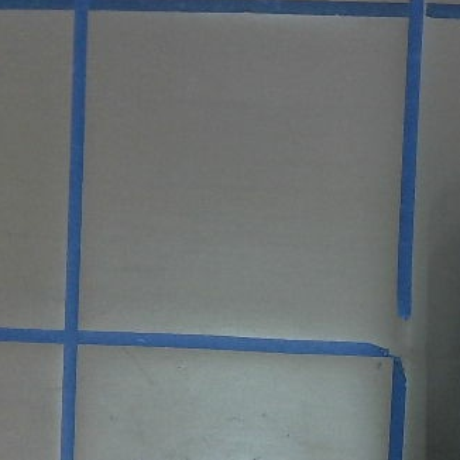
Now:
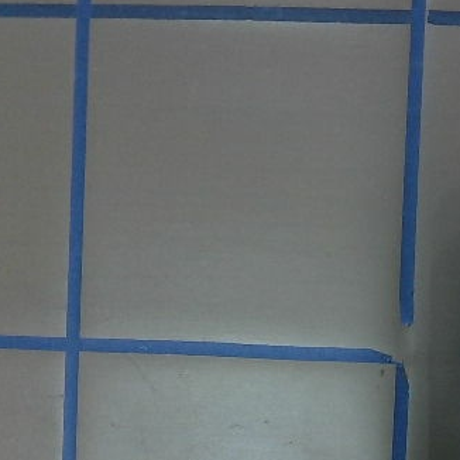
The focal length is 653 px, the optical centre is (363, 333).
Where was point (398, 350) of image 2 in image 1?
[395, 344]
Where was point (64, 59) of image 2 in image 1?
[62, 52]
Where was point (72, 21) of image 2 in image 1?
[70, 13]
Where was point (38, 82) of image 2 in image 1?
[36, 75]
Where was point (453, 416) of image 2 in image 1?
[450, 410]
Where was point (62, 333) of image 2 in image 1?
[61, 326]
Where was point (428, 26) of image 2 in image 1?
[426, 19]
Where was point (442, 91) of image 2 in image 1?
[440, 84]
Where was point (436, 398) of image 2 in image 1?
[433, 392]
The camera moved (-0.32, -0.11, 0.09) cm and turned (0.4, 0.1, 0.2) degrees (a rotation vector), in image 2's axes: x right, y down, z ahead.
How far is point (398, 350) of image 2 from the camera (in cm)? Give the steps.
Match in image 1: (395, 344)
Lens distortion: small
Without the rotation = (395, 344) rotated by (-0.4, -0.1, -0.2) degrees = (394, 348)
Disparity in x = 394 - 398 = -4 px, too small to triangulate
Estimated depth ≈ 46.9 cm
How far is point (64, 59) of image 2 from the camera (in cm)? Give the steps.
Match in image 1: (62, 52)
Lens distortion: small
Without the rotation = (62, 52) rotated by (-0.4, -0.1, -0.2) degrees = (61, 58)
Disparity in x = 61 - 64 = -3 px, too small to triangulate
Estimated depth ≈ 47.6 cm
